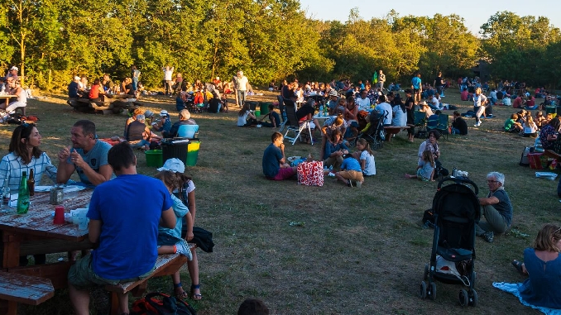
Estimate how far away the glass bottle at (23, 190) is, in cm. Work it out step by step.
Edge pixels: (25, 171), (20, 214)
True span ~ 33.6 cm
Span in the image = sqrt((25 - 20)**2 + (214 - 171)**2) = 43 px
Focal length ~ 520 px
Depth = focal length * true span / span in the image = 520 * 33.6 / 43 = 406.3 cm
